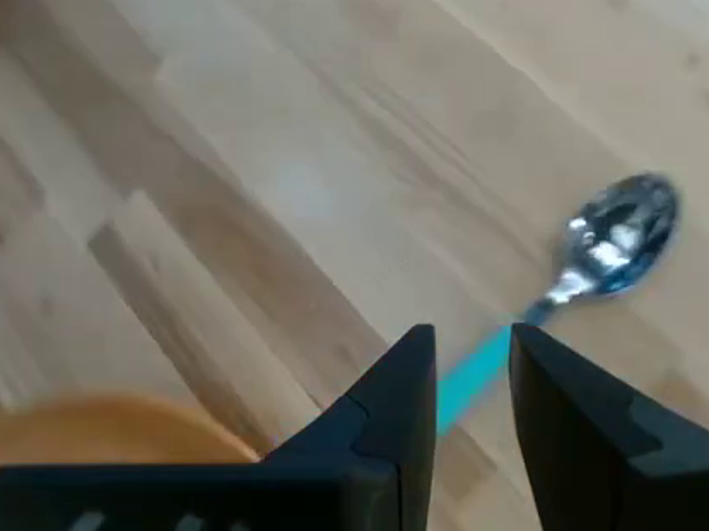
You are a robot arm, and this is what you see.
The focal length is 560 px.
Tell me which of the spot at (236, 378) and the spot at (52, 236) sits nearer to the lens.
the spot at (236, 378)

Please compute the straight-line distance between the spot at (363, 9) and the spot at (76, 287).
21.5 cm

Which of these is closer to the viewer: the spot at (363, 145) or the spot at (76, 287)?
the spot at (363, 145)

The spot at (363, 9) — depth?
29.1 cm

